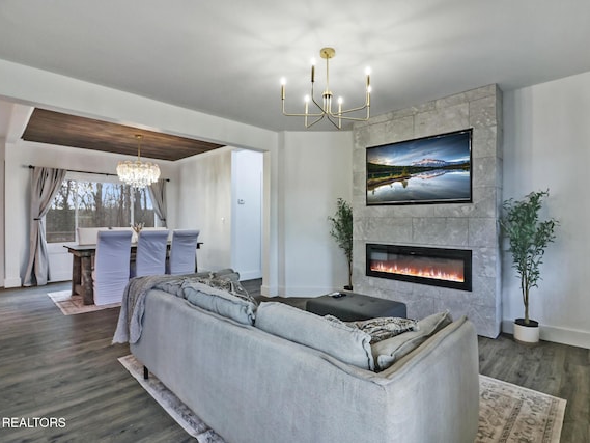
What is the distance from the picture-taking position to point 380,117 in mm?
4332

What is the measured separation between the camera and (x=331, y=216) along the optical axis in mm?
5200

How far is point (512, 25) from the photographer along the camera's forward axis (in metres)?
2.32

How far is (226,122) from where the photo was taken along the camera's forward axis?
4651mm

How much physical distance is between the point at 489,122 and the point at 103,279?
5.44 m

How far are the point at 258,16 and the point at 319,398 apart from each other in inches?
93.4

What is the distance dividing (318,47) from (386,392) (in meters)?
2.57

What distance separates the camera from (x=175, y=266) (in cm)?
543

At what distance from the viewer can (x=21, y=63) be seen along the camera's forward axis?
303 centimetres

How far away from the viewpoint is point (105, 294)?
4.84m

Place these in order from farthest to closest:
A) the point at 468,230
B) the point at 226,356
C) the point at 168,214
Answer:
the point at 168,214 > the point at 468,230 > the point at 226,356

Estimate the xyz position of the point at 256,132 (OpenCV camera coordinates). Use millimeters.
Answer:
(-592, -1392, 5058)

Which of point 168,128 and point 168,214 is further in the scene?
point 168,214

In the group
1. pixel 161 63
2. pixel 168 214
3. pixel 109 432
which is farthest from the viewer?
pixel 168 214

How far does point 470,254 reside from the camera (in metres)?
3.53

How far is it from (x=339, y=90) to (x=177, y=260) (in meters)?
3.72

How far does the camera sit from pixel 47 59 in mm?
2945

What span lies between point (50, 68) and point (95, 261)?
8.77 feet

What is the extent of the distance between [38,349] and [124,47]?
9.60 feet

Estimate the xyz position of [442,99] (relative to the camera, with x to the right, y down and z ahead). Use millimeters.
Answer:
(1731, -1435, 3739)

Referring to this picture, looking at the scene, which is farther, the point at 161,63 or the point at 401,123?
the point at 401,123

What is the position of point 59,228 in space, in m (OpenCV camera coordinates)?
(-4.81, 0.15, 6.75)

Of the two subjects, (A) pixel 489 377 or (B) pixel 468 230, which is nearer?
(A) pixel 489 377
